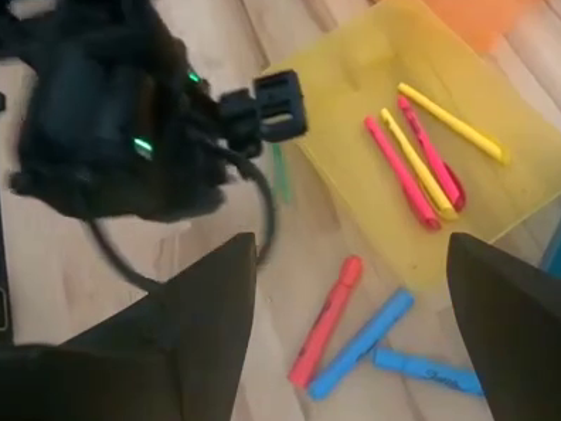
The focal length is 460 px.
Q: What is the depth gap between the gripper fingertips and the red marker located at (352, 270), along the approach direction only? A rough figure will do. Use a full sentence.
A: The remaining forward travel before the fingers are even with the red marker located at (352, 270) is 0.27 metres.
